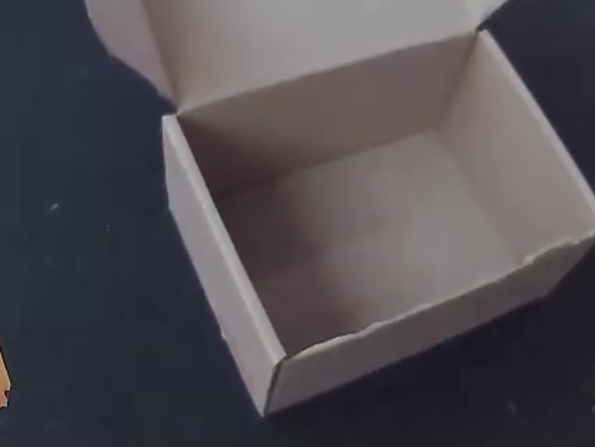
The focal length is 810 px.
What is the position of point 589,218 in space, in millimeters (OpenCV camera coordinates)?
(139, -2, 359)

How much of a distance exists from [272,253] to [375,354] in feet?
0.292

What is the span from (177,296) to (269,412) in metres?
0.078

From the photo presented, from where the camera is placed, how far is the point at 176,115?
0.347 meters

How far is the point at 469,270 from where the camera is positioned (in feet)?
1.408

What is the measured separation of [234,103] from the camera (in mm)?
357

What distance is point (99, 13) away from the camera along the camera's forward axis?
0.288 meters

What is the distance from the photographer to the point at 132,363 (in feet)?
1.273

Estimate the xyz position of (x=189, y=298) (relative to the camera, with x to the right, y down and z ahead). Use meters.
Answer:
(-0.056, 0.039, 0.408)

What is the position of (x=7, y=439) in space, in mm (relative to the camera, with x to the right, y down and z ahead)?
(-144, 108, 360)

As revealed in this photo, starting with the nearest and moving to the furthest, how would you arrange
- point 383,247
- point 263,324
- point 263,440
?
point 263,324 → point 263,440 → point 383,247

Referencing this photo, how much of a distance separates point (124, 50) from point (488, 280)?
18.0 centimetres

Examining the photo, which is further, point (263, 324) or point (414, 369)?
point (414, 369)

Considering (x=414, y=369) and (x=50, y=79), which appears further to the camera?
(x=50, y=79)

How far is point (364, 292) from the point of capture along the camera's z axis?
41.6 centimetres

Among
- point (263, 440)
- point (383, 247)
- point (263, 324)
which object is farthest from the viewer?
point (383, 247)

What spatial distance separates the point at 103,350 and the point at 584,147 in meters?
0.318

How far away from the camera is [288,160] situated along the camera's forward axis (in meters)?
0.428

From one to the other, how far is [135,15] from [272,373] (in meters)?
0.161

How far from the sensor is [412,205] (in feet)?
1.459

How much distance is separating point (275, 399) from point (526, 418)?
138mm

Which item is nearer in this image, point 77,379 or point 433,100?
point 77,379

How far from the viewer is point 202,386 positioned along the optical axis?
38.7cm
